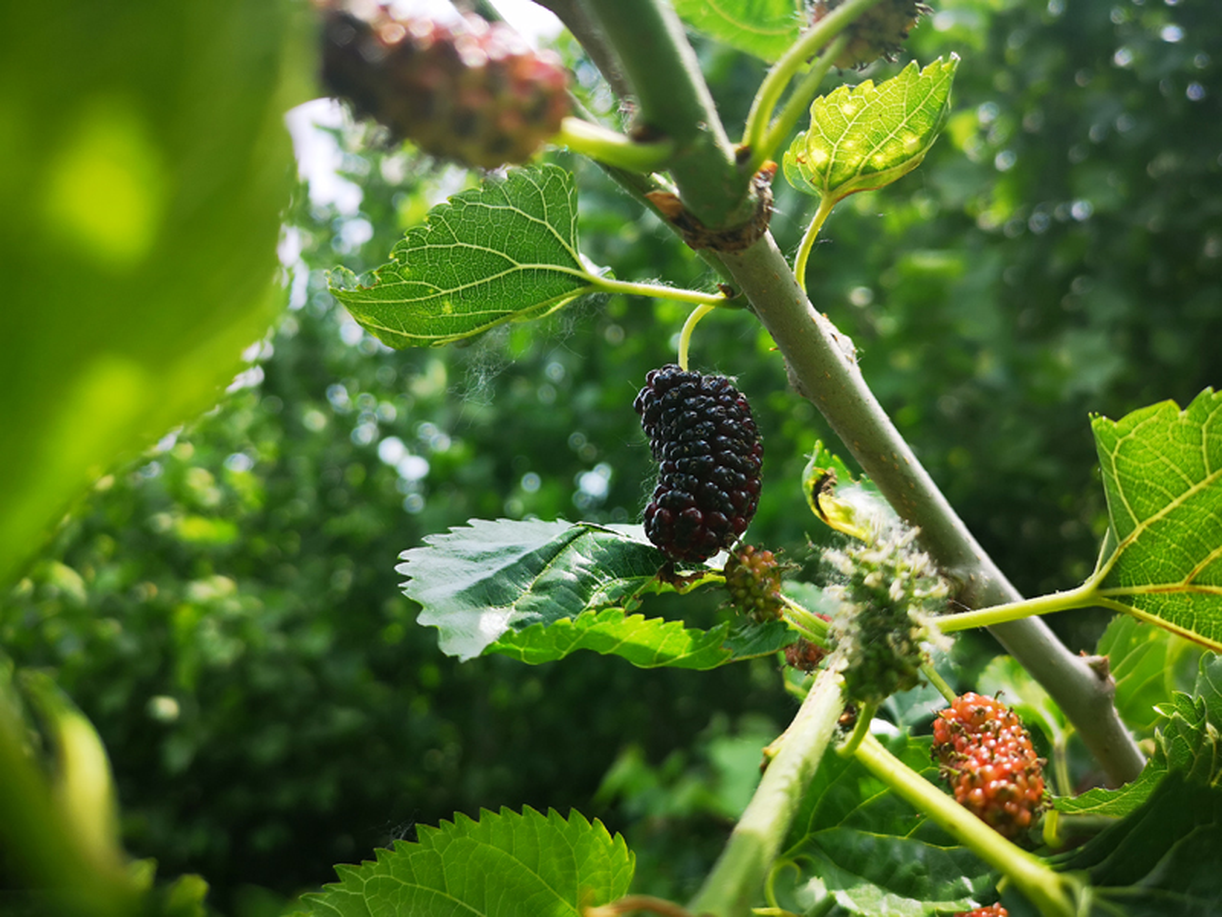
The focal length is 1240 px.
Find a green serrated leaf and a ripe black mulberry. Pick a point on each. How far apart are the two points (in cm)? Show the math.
Green serrated leaf: at (529, 584), depth ≈ 15.9 cm
Ripe black mulberry: at (698, 462), depth ≈ 16.5 cm
Offset across the image ≈ 2.7 cm
Depth offset = 16.5 − 15.9 = 0.6 cm
Total distance = √(offset across the image² + depth offset²) = √(2.7² + 0.6²) = 2.8 cm
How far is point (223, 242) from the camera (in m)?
0.078
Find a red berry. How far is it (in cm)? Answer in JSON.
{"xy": [990, 763], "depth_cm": 15.4}
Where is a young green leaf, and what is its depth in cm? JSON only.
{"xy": [478, 263], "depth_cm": 16.5}
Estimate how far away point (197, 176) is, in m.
0.077
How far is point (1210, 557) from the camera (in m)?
0.149
